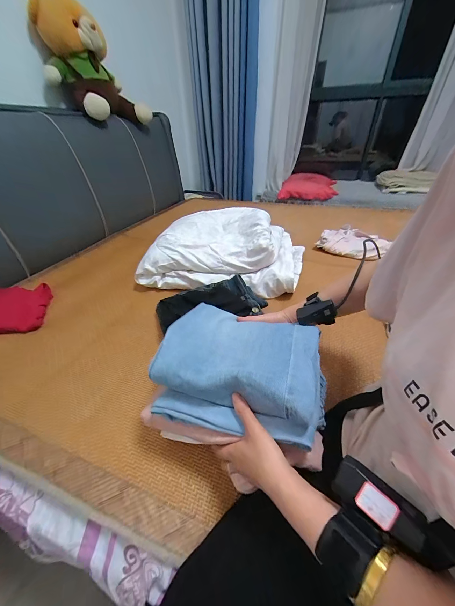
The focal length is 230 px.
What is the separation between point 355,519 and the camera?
213mm

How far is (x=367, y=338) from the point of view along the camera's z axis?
0.581m

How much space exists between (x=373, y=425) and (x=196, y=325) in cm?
30.5

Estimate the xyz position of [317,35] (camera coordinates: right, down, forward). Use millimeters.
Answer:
(667, -1985, 1736)

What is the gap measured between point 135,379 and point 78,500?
0.206 meters

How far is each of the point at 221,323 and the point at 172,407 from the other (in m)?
0.173

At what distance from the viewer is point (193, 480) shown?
1.236ft

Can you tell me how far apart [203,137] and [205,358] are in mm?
2119

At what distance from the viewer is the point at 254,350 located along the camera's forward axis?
387mm

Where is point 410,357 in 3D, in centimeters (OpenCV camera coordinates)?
(16.3, 4.9, 20.8)

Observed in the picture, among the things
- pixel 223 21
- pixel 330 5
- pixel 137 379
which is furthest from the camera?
pixel 330 5

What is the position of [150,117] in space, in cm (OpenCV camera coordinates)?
(-42.2, -101.9, 128.3)

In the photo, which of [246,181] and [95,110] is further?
[246,181]

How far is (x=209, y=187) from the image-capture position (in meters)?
2.195

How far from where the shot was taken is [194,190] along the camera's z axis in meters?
2.141

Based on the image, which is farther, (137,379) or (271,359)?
(137,379)

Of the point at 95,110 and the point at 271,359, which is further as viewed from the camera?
the point at 95,110

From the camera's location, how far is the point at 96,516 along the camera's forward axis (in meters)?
0.336

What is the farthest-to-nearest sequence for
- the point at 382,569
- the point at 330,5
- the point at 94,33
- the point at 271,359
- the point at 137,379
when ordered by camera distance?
the point at 330,5, the point at 94,33, the point at 137,379, the point at 271,359, the point at 382,569

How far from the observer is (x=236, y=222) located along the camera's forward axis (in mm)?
881

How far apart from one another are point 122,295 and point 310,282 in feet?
2.501

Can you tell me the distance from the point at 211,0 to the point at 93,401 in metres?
2.129

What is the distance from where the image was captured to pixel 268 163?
1960 mm
